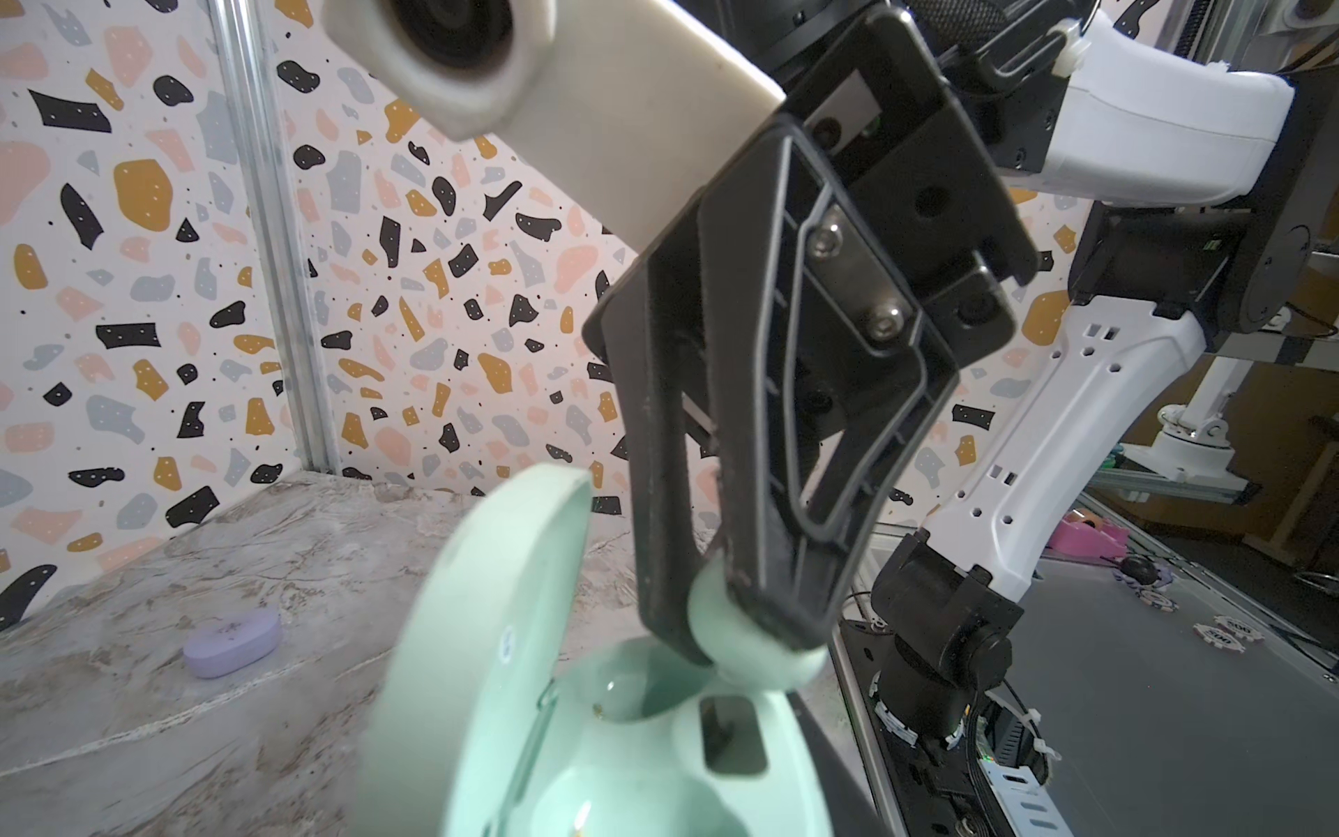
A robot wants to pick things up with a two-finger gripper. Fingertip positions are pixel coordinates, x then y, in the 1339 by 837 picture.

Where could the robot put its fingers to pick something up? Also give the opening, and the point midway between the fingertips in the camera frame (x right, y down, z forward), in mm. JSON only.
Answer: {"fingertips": [[182, 661], [289, 649]], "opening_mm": 73, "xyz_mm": [-348, 163, 384]}

